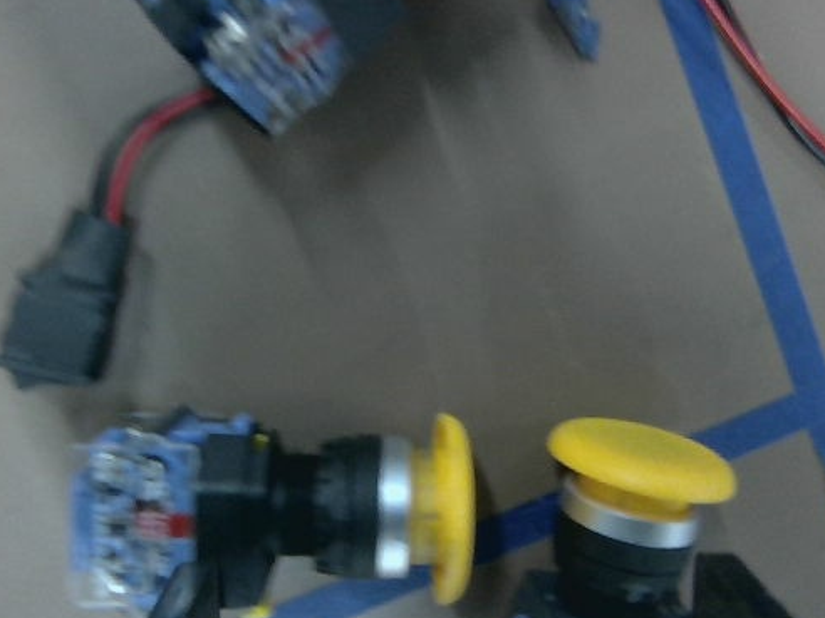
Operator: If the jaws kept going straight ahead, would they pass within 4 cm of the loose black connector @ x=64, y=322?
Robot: No
